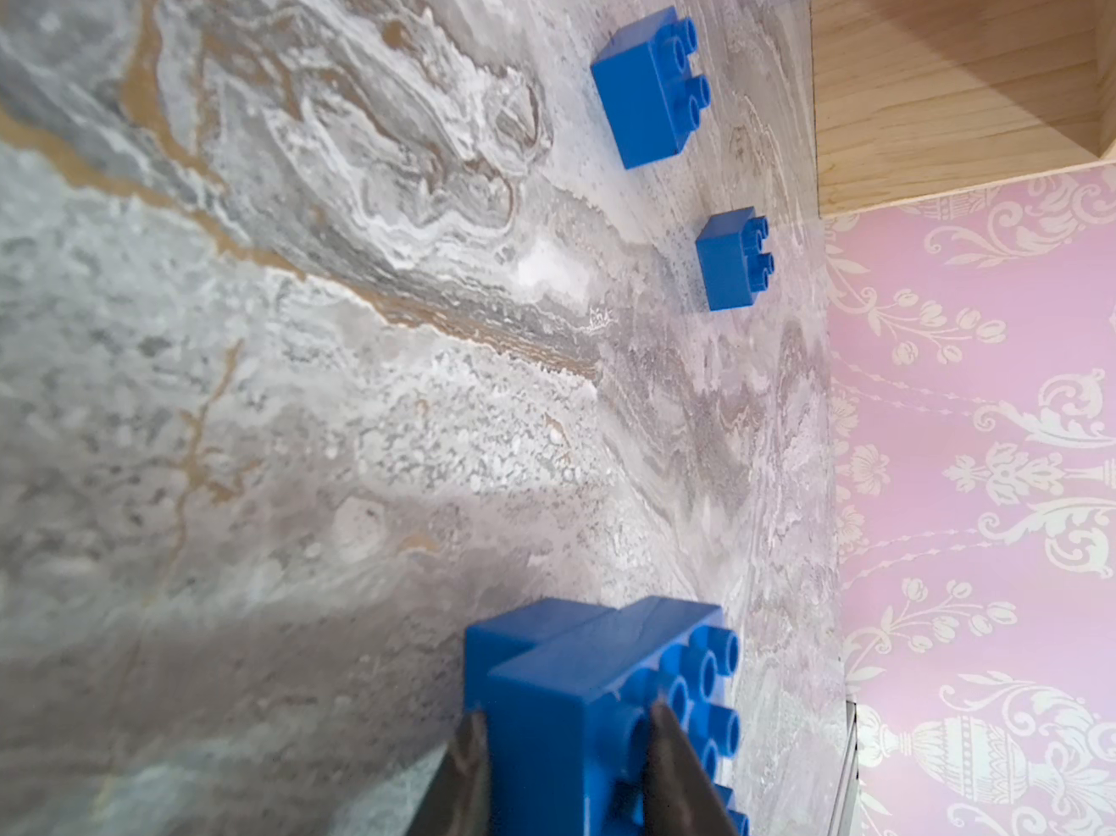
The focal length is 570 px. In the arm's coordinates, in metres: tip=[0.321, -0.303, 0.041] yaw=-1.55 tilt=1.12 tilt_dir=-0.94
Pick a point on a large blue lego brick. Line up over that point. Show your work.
Large blue lego brick: at (581, 704)
Going straight down, the gripper lands at: (440, 696)
Offset right in the image ≈ -0.012 m, after correcting for the viewing angle (in raw pixels, the point is right of the landing spot)
Offset up in the image ≈ 0.010 m
Image right, in the arm's axes = (cos(yaw), sin(yaw)) = (cos(-1.55), sin(-1.55)) = (0.021, -1.000)
Image up, in the arm's axes = (-sin(yaw), cos(yaw)) = (1.000, 0.021)
Move = offset right × image right + offset up × image up = -0.012 × (0.021, -1.000) + 0.010 × (1.000, 0.021) = (0.010, 0.012) m
Goal = tip + move = (0.321, -0.303) + (0.010, 0.012) = (0.331, -0.291) m
Length of the move = √(0.010² + 0.012²) = 0.016 m
Already lined up (within 0.02 m)? 0.016 < 0.02, so yes
